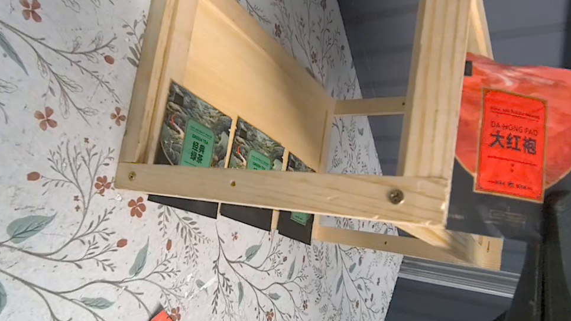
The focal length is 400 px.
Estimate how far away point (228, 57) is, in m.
0.366
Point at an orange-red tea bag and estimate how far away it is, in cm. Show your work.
Location: (517, 133)
Opposite edges: (506, 237), (527, 67)
Apparent size = √((527 − 506)² + (237 − 67)²) = 171 px
Physical size ≈ 8.4 cm
Distance = focal length × physical size / apparent size = 400 × 8.4 / 171 = 19.6 cm
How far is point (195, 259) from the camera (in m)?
0.381
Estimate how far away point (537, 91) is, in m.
0.204
